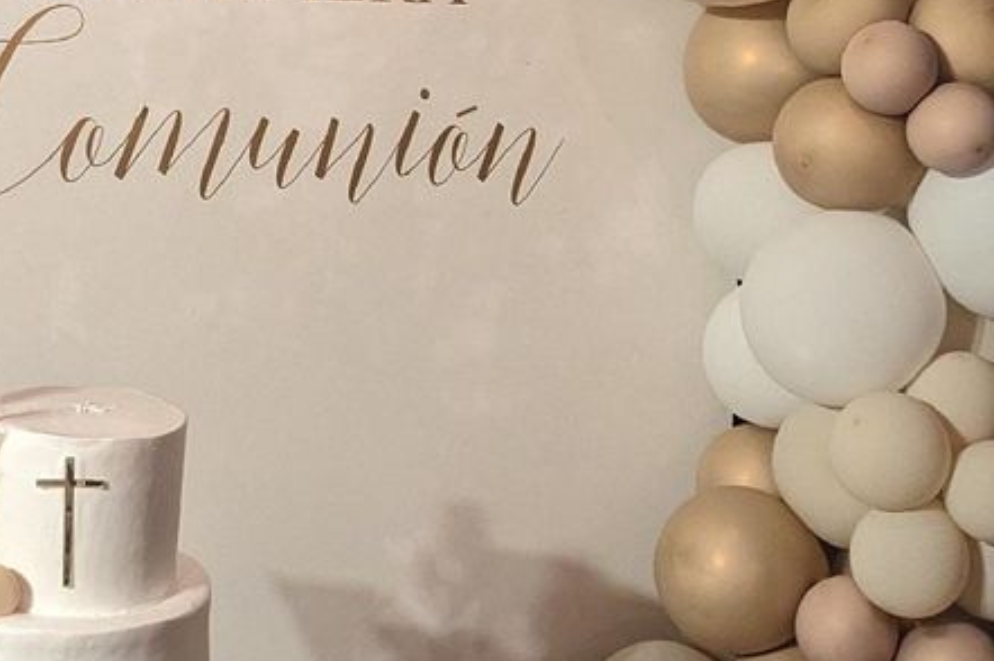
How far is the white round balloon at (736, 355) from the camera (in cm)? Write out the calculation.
Opposite edges: (711, 312), (777, 428)
Real span ≈ 16.3 cm
Span in the image = √((777 − 711)² + (428 − 312)²) = 133 px
Focal length ≈ 1810 px
Depth = focal length × real span ÷ span in the image = 1810 × 16.3 ÷ 133 = 221.8 cm
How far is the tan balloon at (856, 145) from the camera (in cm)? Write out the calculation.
Opposite edges: (774, 162), (917, 163)
Real span ≈ 15.7 cm
Span in the image = √((917 − 774)² + (163 − 162)²) = 143 px
Depth = focal length × real span ÷ span in the image = 1810 × 15.7 ÷ 143 = 198.7 cm
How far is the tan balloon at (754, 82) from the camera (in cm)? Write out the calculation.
Opposite edges: (746, 12), (746, 144)
Real span ≈ 15.7 cm
Span in the image = 144 − 12 = 132 px
Depth = focal length × real span ÷ span in the image = 1810 × 15.7 ÷ 132 = 215.3 cm
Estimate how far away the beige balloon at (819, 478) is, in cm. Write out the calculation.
Opposite edges: (801, 407), (842, 550)
Real span ≈ 16.9 cm
Span in the image = √((842 − 801)² + (550 − 407)²) = 149 px
Depth = focal length × real span ÷ span in the image = 1810 × 16.9 ÷ 149 = 205.3 cm
